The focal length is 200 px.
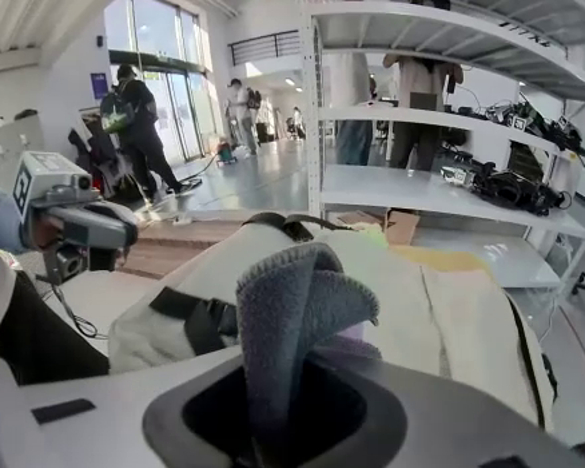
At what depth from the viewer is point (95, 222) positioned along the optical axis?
146 mm

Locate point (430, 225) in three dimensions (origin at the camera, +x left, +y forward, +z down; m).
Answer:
(-1.151, 1.518, -0.083)

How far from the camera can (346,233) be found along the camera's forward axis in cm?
30.1

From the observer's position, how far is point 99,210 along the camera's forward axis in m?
0.187

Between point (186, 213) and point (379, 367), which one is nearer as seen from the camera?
point (379, 367)

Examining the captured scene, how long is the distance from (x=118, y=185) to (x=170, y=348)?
3550 millimetres

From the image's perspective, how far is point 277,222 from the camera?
296mm

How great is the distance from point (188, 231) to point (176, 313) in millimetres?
1794

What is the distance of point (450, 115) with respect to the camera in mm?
642

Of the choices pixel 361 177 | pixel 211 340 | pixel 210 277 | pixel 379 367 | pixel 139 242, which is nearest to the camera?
pixel 379 367

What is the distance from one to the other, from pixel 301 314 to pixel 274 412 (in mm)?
52

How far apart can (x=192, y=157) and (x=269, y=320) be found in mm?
5829

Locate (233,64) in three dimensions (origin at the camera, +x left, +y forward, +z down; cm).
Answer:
(180.9, 528.1, -543.7)

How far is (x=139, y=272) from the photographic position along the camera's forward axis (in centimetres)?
147.7

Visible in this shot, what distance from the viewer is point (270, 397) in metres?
0.072

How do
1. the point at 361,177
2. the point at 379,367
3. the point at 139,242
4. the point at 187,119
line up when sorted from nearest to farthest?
the point at 379,367 < the point at 361,177 < the point at 139,242 < the point at 187,119

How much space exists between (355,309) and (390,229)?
110.7 cm

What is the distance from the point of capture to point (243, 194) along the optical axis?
2152mm

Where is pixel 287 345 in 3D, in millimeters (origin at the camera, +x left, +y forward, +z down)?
(1, 71, 43)

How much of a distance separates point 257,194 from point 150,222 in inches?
50.45

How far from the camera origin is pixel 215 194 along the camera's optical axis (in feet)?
7.375

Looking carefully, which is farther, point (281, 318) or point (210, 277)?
point (210, 277)

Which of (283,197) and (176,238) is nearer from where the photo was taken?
(176,238)
